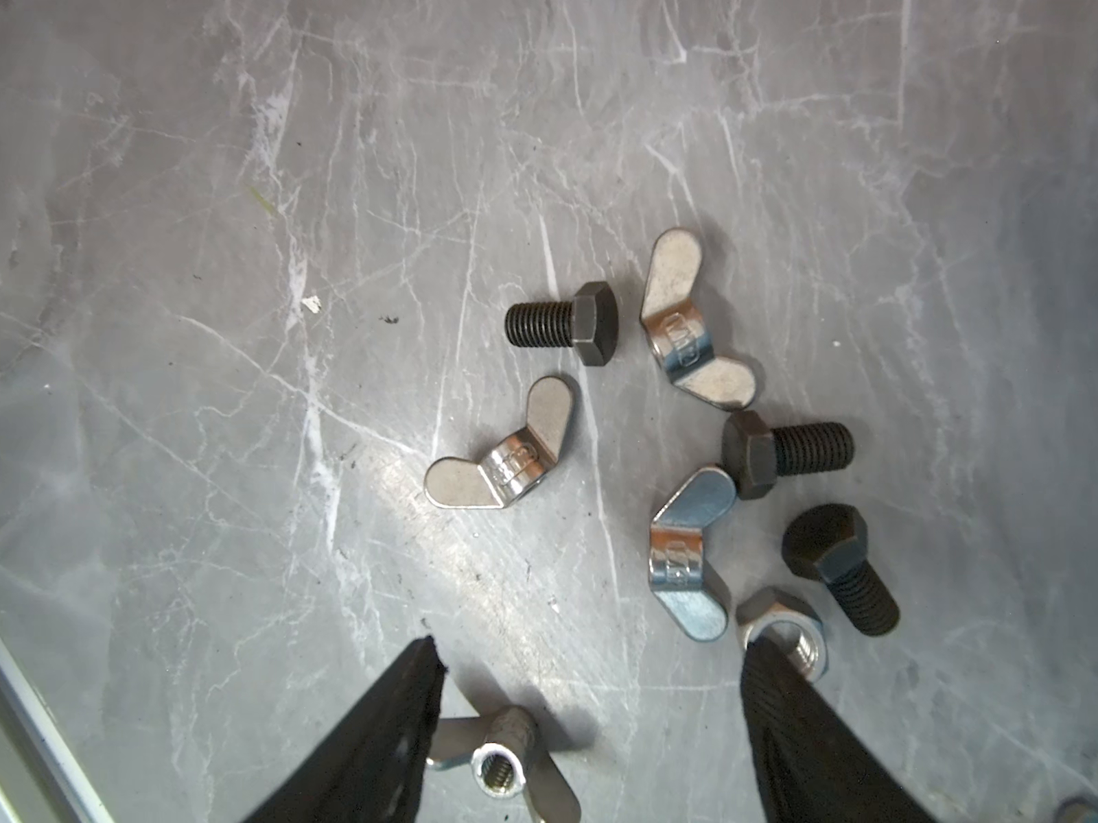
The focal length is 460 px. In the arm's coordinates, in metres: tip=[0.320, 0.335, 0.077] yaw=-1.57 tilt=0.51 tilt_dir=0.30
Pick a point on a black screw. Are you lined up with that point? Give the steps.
Black screw: at (826, 538)
Spot straight below the gripper: (614, 563)
Error right in the picture ≈ 0.060 m
Error up in the picture ≈ 0.015 m
Picture right, in the arm's axes = (cos(yaw), sin(yaw)) = (cos(-1.57), sin(-1.57)) = (0.001, -1.000)
Picture up, in the arm's axes = (-sin(yaw), cos(yaw)) = (1.000, 0.001)
Move = error right × picture right + error up × picture up = 0.060 × (0.001, -1.000) + 0.015 × (1.000, 0.001) = (0.015, -0.060) m
Goal = tip + move = (0.320, 0.335) + (0.015, -0.060) = (0.335, 0.275) m
Length of the move = √(0.015² + (-0.060)²) = 0.062 m
Lined up (within 0.02 m)? 0.062 ≥ 0.02, so no
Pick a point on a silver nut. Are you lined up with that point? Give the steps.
Silver nut: at (776, 612)
Spot straight below the gripper: (614, 563)
Error right in the picture ≈ 0.048 m
Error up in the picture ≈ -0.008 m
Picture right, in the arm's axes = (cos(yaw), sin(yaw)) = (cos(-1.57), sin(-1.57)) = (0.001, -1.000)
Picture up, in the arm's axes = (-sin(yaw), cos(yaw)) = (1.000, 0.001)
Move = error right × picture right + error up × picture up = 0.048 × (0.001, -1.000) + (-0.008) × (1.000, 0.001) = (-0.008, -0.048) m
Goal = tip + move = (0.320, 0.335) + (-0.008, -0.048) = (0.312, 0.287) m
Length of the move = √((-0.008)² + (-0.048)²) = 0.049 m
Lined up (within 0.02 m)? 0.049 ≥ 0.02, so no
